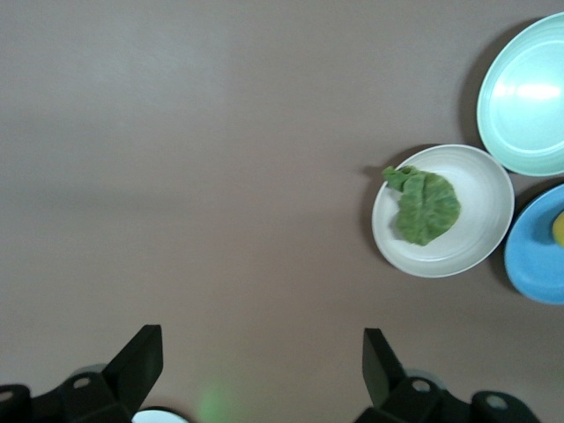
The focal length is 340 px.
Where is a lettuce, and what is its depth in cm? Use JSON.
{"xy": [425, 207], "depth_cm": 48.9}
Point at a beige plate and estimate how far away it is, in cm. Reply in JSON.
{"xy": [480, 185], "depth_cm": 48.7}
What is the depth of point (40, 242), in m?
0.53
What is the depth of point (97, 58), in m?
0.45
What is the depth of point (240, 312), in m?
0.57
